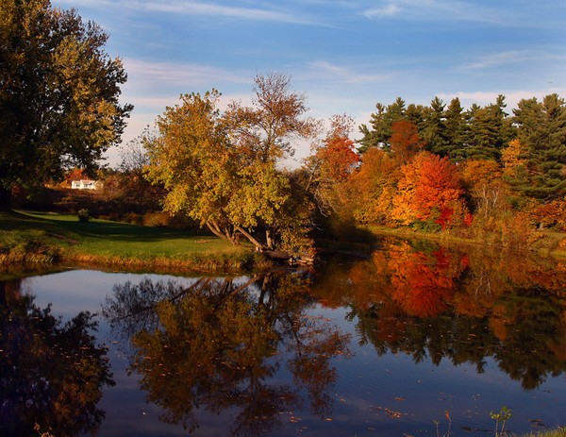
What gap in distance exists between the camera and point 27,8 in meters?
29.9

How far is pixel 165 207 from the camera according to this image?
3266cm

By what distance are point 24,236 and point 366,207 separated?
167 ft

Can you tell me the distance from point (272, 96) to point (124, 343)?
2013cm

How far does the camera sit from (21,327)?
1591cm

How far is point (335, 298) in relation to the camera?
77.5 ft

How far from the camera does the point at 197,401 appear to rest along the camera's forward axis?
452 inches

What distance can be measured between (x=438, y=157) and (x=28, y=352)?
203ft

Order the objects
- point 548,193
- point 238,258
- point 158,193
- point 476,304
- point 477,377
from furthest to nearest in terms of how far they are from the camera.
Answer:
point 548,193 > point 158,193 > point 238,258 > point 476,304 > point 477,377

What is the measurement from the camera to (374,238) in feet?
172

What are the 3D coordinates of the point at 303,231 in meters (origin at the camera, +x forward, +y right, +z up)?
(32.62, 1.30, -0.85)

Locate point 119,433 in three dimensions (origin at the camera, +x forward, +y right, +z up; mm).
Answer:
(9781, -3155, -4146)

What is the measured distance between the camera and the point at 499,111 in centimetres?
7862

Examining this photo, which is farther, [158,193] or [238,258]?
[158,193]

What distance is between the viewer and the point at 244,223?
31016mm

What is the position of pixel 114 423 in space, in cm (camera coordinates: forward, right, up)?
(1023, -339, -413)

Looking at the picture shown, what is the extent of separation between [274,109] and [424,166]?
127 ft

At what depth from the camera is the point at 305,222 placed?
32.3 meters

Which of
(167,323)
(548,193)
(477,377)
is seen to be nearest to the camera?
(477,377)

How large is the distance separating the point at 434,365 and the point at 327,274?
631 inches

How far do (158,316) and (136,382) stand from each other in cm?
639

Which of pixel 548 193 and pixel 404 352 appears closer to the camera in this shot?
pixel 404 352

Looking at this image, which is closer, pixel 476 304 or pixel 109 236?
pixel 476 304
